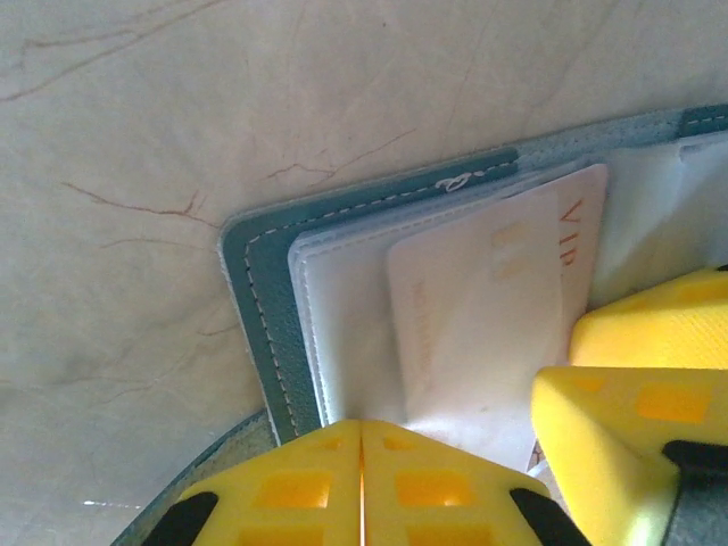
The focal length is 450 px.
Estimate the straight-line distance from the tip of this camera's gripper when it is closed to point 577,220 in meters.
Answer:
0.066

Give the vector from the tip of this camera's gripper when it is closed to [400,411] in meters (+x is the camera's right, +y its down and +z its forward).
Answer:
(0.008, -0.007, 0.000)

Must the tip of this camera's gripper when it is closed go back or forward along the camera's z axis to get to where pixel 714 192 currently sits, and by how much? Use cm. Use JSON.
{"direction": "forward", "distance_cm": 1.8}

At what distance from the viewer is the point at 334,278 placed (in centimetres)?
7.6

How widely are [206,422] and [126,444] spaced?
0.046 ft

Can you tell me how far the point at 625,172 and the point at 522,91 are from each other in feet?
0.107

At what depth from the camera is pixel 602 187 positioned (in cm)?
9.5

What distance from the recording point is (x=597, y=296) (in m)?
0.109

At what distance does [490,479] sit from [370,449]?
0.066ft

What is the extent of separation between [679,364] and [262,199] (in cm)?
9.8

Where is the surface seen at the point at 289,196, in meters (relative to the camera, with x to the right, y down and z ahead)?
(-0.011, -0.013, 0.074)

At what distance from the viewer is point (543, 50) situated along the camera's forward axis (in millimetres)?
82

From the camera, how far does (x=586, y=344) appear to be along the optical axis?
0.109m

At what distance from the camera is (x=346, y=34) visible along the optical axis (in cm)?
6.8

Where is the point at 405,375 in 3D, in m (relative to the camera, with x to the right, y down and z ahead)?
(0.010, 0.020, 0.089)

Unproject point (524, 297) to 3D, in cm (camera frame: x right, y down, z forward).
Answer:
(3.6, 0.5, 9.6)

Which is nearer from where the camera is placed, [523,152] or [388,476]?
[388,476]

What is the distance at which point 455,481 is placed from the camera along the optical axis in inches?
2.74

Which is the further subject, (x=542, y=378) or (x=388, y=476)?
(x=542, y=378)

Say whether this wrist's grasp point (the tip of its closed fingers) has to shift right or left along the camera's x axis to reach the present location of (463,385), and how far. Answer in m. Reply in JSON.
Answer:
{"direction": "right", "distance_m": 0.022}

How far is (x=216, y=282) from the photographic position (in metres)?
0.076

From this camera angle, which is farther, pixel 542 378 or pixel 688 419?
pixel 542 378

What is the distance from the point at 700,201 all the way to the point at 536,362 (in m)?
0.058

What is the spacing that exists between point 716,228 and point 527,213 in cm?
6.8

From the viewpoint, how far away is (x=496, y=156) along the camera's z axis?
0.086 metres
